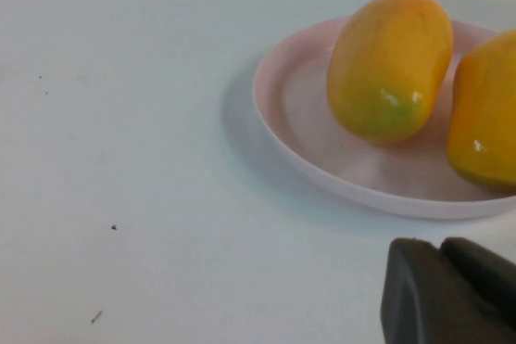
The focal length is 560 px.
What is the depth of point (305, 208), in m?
0.295
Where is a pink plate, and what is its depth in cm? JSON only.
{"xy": [406, 178], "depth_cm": 30.6}
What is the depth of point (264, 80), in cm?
35.7
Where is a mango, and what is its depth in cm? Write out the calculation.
Pixel: (393, 47)
Edges: (334, 45), (441, 83)
Span in pixels = √((441 − 334)² + (83 − 45)²) = 114 px
Physical span ≈ 6.3 cm
Distance from the camera = focal length × physical span / span in pixels = 560 × 6.3 / 114 = 30.9 cm
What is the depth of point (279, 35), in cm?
43.0
